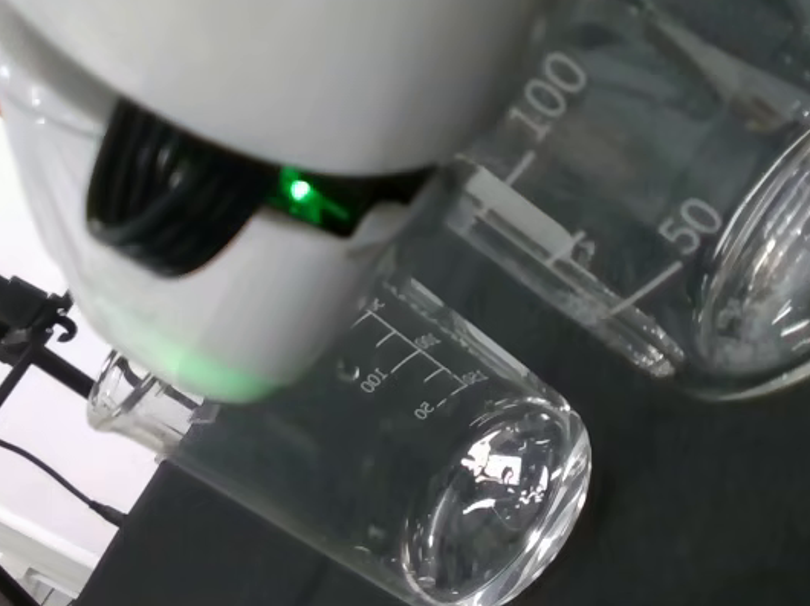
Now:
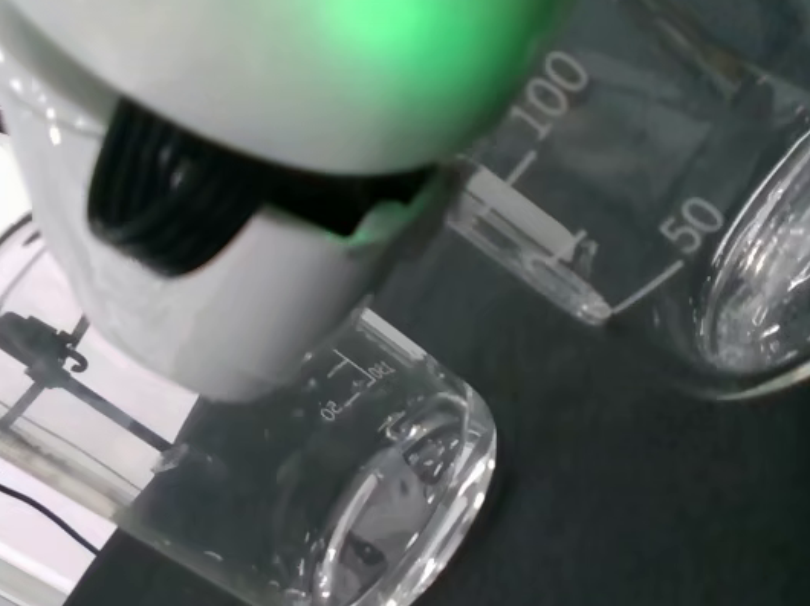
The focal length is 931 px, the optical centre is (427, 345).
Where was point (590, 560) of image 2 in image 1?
[709, 565]
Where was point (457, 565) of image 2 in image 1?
[567, 558]
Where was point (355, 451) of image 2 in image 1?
[453, 449]
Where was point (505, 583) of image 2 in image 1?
[622, 578]
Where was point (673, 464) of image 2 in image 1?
[779, 484]
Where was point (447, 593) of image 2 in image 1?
[562, 583]
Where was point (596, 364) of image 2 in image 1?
[683, 379]
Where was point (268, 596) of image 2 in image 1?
[389, 582]
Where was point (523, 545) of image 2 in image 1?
[635, 545]
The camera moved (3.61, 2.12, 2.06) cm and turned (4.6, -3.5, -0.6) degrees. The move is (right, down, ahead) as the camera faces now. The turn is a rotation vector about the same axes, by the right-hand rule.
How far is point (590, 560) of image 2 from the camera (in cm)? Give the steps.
In image 1: (709, 565)
Lens distortion: small
Corrected for the turn = (709, 565) rotated by (-4.6, 3.5, 0.6) degrees = (777, 655)
Shift in x = 777 - 590 = 187 px
Pixels from centre = 777 - 427 = 350 px
Depth = (focal length * move right - pixels from centre * move ahead) / shift = (931 * 3.61 - 350 * 2.06) / 187 = (3360.91 - 721) / 187 = 2639.91 / 187 = 14.1 cm
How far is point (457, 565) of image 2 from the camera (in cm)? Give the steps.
In image 1: (567, 558)
Lens distortion: small
Corrected for the turn = (567, 558) rotated by (-4.6, 3.5, 0.6) degrees = (627, 643)
Shift in x = 627 - 457 = 170 px
Pixels from centre = 627 - 427 = 200 px
Depth = (focal length * move right - pixels from centre * move ahead) / shift = (931 * 3.61 - 200 * 2.06) / 170 = (3360.91 - 412) / 170 = 2948.91 / 170 = 17.3 cm
